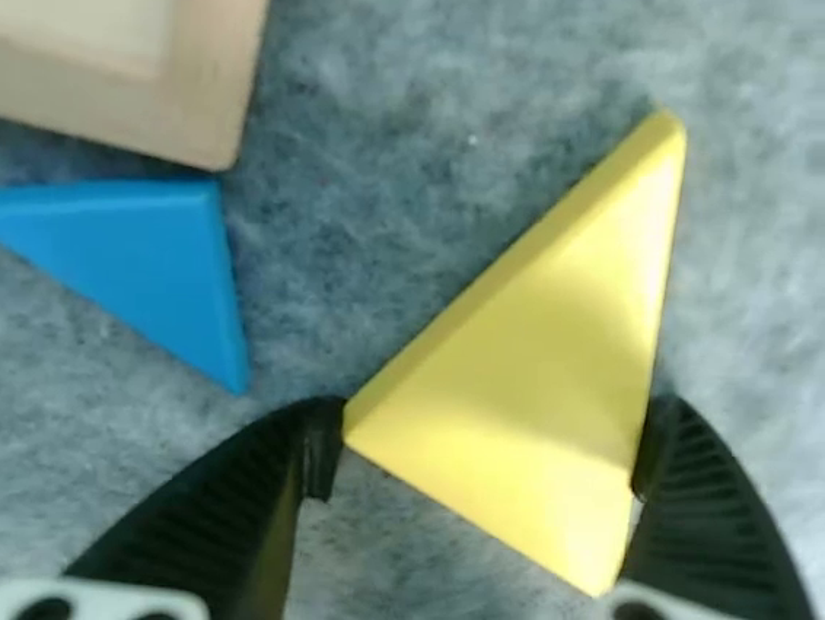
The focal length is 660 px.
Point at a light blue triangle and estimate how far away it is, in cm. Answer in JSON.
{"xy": [134, 247], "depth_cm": 8.9}
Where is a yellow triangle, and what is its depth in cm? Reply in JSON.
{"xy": [534, 374], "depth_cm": 9.9}
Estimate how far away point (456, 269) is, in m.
0.10
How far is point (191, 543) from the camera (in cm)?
8.2
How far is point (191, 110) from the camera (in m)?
0.08
